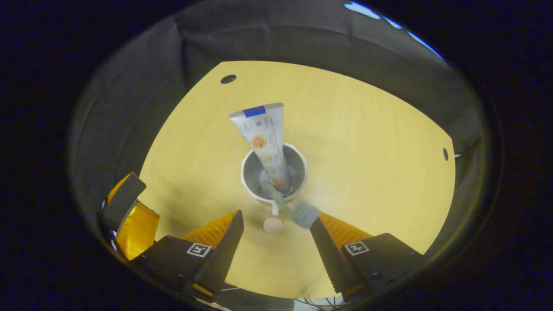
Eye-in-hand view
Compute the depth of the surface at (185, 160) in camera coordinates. It's roughly 11.1 in from the lens.
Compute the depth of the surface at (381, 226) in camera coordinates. It's roughly 7.8 in from the lens.
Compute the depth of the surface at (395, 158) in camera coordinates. It's roughly 9.5 in from the lens.
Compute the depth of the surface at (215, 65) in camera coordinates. It's roughly 19.1 in from the lens.
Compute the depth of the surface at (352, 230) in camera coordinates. It's roughly 3.7 in from the lens.
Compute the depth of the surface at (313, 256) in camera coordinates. It's roughly 7.9 in from the lens.
